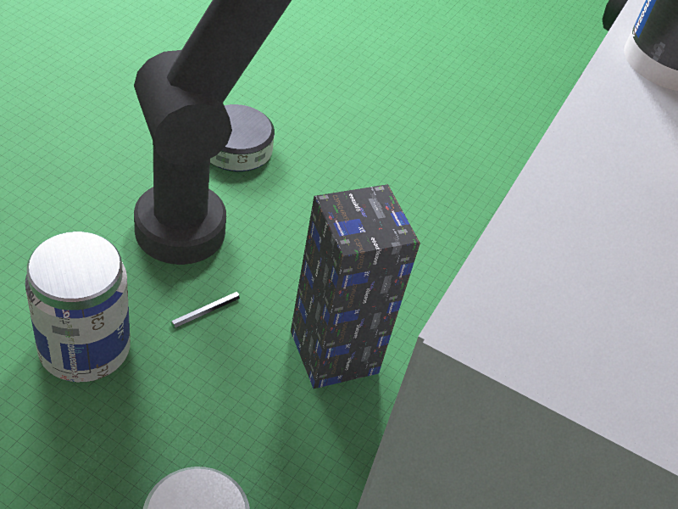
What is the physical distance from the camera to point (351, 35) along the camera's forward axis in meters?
1.22

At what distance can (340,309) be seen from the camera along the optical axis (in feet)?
2.44

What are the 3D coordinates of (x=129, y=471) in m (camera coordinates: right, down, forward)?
(-0.178, 0.184, 0.750)

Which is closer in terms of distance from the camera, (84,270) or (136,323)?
(84,270)

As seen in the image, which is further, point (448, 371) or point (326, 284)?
point (326, 284)

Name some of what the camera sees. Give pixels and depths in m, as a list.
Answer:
- jar (79, 305): 0.718 m

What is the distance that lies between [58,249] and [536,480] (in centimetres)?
46.3

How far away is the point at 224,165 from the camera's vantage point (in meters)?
1.00

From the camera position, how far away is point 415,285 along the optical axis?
3.065 feet

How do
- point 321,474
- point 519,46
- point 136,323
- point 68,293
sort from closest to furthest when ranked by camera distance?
point 68,293 < point 321,474 < point 136,323 < point 519,46

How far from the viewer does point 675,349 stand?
1.457 ft

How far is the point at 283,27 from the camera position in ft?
3.96

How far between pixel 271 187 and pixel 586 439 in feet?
2.10

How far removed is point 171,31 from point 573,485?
901mm

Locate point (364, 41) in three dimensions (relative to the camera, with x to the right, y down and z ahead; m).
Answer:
(0.036, -0.293, 1.215)

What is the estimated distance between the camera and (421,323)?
901mm

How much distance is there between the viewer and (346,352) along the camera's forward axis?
801 millimetres

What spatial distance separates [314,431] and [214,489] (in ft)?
0.40
